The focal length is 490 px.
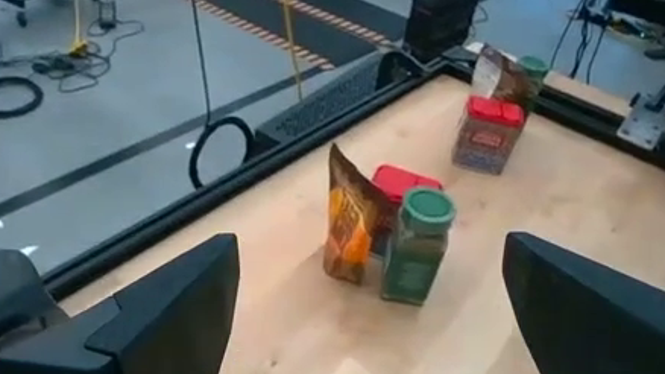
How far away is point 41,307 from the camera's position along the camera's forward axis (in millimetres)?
365

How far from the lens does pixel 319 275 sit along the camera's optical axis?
0.465 meters

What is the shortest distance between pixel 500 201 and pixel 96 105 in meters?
2.085

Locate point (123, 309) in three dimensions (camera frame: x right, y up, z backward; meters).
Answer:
(-0.030, -0.018, -0.071)

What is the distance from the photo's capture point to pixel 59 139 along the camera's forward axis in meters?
1.979

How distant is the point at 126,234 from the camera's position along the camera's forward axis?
44.5 centimetres

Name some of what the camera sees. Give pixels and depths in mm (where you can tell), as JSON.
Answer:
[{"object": "box", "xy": [401, 189]}, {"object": "jar", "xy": [418, 245], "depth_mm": 403}, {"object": "sachet", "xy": [348, 215], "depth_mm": 430}]

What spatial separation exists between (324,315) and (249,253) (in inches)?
3.83

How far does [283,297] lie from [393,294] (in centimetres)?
9.9

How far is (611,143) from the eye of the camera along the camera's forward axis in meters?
0.720

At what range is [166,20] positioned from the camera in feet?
9.747

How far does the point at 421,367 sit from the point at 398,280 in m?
0.073

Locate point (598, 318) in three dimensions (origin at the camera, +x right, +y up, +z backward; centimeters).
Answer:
(4.1, -2.0, -7.6)

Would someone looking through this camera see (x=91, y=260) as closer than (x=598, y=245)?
Yes

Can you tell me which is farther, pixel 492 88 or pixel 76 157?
pixel 76 157

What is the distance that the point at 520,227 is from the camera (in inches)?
21.96

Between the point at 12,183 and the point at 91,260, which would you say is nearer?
the point at 91,260

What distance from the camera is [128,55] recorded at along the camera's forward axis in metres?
2.596
